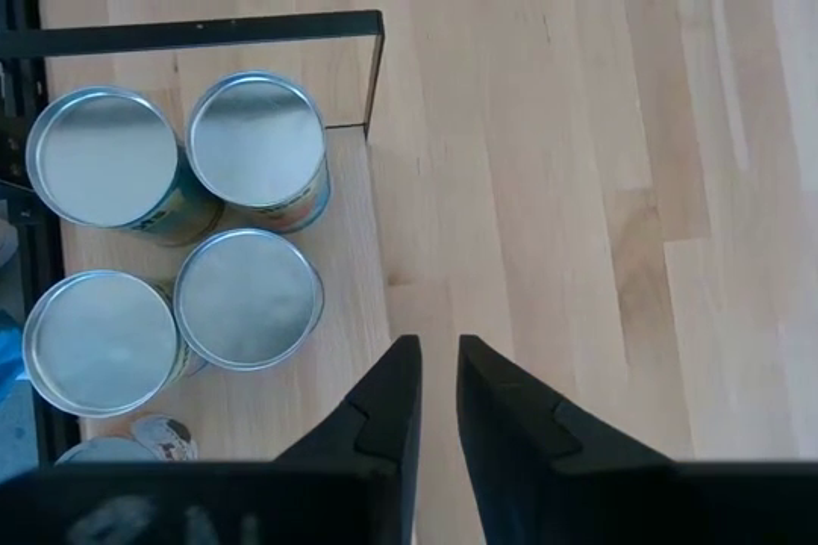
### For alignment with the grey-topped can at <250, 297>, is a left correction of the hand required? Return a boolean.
True

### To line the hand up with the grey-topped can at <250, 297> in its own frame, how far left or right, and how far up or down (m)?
0.084m left, 0.040m down

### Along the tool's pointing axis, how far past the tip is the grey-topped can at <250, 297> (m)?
0.125m

